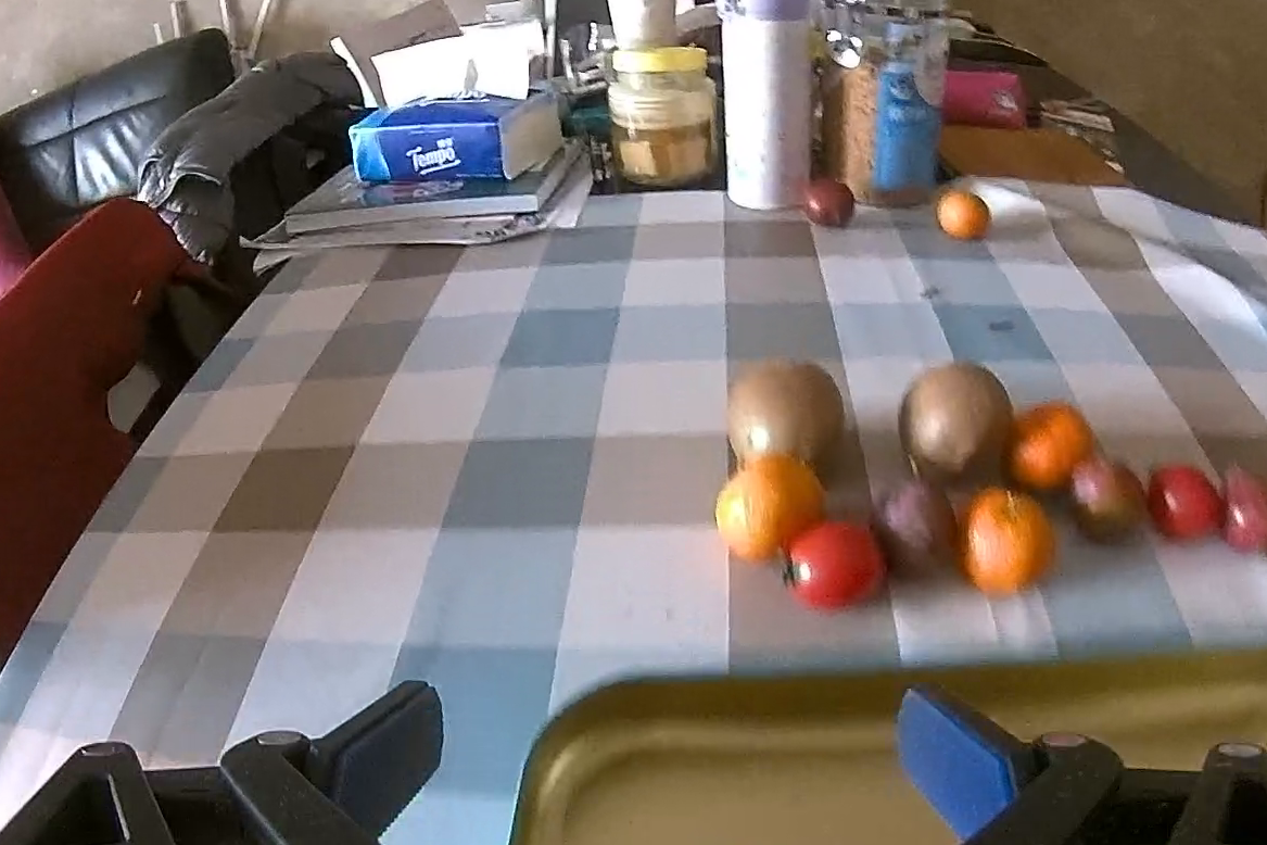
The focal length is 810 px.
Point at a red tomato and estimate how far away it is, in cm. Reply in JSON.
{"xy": [833, 563], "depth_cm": 29.1}
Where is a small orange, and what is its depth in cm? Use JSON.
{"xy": [773, 499], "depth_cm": 30.1}
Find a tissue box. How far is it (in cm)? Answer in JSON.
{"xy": [483, 136], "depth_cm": 59.0}
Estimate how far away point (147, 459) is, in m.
0.408
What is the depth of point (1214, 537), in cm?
31.6
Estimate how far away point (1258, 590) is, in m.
0.292
